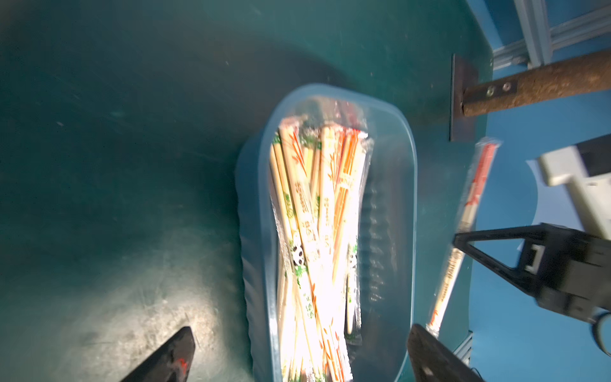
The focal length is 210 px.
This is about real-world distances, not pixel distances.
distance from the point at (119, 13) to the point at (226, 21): 59 mm.
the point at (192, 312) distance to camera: 148 mm.
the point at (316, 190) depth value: 183 mm.
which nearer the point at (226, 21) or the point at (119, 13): The point at (119, 13).
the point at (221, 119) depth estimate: 149 mm.
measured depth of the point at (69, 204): 108 mm.
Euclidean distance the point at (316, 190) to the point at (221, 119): 89 mm.
